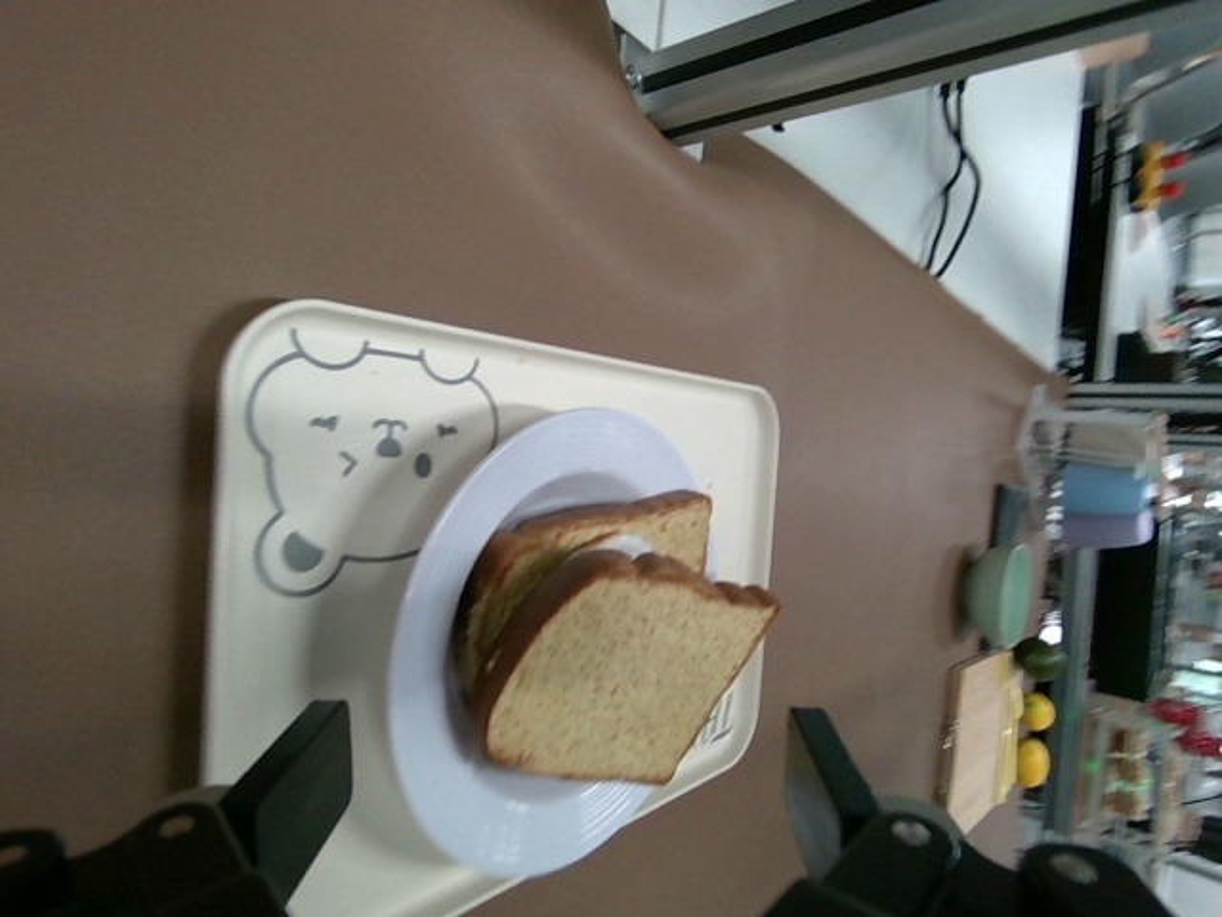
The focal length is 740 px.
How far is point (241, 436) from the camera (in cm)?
26.3
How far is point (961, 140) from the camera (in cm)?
81.7
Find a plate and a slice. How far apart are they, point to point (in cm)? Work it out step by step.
Plate: pixel (516, 826), depth ≈ 34.3 cm
Slice: pixel (600, 682), depth ≈ 32.5 cm
Offset across the image ≈ 8.2 cm
Depth offset = 34.3 - 32.5 = 1.8 cm
Total distance = √(offset across the image² + depth offset²) = √(8.2² + 1.8²) = 8.4 cm
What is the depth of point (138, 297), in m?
0.237
